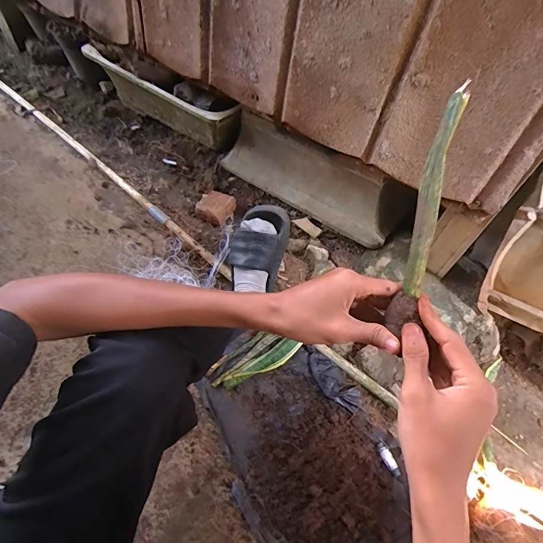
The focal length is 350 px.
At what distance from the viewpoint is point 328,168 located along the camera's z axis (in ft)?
2.90

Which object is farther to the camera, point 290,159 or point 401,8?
point 290,159

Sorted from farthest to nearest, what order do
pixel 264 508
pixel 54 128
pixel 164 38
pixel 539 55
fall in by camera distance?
pixel 54 128 > pixel 164 38 > pixel 264 508 > pixel 539 55

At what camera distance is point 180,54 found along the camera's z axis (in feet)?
2.63

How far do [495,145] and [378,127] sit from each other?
18.5cm

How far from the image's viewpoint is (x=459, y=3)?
46.3 cm

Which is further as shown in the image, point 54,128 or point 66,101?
point 66,101

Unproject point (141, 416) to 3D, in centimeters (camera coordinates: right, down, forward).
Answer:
(-12.5, 14.0, 33.7)

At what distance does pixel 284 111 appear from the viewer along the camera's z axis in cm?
70.2

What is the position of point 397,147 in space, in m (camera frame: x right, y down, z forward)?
(0.222, -0.220, 0.619)

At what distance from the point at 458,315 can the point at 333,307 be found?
579 mm

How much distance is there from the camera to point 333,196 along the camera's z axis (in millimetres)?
926

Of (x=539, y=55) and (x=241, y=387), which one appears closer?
(x=539, y=55)

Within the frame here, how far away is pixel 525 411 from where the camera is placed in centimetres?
78.5

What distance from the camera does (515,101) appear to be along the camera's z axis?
0.49 meters

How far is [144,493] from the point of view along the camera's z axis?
422 mm

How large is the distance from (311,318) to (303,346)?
0.50 meters

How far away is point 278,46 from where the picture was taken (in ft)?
2.06

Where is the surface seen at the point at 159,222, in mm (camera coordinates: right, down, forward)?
(-319, -140, 1000)

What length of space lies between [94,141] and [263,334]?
3.029 ft

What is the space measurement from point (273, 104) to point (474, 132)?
1.234ft

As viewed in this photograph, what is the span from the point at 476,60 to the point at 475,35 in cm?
3.1

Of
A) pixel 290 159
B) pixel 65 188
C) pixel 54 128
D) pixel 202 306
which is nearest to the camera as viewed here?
pixel 202 306
